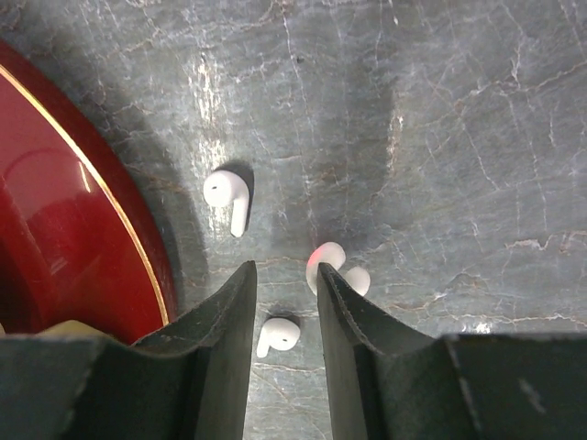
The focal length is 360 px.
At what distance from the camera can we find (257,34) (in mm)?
128

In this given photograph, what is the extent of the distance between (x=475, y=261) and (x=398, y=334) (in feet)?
0.323

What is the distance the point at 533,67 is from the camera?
0.398 ft

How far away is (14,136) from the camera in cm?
15.5

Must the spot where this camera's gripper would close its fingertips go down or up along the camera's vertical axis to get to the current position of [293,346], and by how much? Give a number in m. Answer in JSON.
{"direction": "down", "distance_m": 0.043}

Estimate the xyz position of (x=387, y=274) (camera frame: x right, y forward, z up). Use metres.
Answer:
(0.044, 0.165, -0.025)

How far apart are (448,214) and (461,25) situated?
70mm

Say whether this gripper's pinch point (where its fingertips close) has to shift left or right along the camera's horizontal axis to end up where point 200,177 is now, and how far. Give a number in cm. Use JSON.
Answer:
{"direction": "left", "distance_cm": 3.8}

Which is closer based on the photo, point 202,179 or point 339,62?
point 339,62

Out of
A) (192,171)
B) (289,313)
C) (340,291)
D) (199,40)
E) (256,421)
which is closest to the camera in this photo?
(340,291)

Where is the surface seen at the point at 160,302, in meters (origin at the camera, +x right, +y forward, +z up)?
(-0.056, 0.154, -0.035)

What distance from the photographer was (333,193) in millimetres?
151

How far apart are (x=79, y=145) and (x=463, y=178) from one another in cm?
14.5

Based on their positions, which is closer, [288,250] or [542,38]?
[542,38]

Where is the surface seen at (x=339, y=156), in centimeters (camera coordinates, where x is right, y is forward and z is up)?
(1.9, 14.4, 2.6)

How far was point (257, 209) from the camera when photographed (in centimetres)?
15.9

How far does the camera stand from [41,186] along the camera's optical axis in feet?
0.543

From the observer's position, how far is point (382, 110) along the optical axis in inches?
5.28

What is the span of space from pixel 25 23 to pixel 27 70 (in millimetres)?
20

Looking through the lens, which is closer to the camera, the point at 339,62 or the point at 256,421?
the point at 339,62

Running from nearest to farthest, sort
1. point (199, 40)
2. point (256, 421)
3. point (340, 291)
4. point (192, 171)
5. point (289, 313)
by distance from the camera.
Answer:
point (340, 291) → point (199, 40) → point (192, 171) → point (289, 313) → point (256, 421)

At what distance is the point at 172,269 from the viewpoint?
0.180 m

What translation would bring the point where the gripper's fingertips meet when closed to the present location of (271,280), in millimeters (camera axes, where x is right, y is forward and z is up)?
(-8, 26, -8)

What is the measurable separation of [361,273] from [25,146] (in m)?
0.161

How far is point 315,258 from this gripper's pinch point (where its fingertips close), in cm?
1.9

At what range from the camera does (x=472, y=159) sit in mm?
138
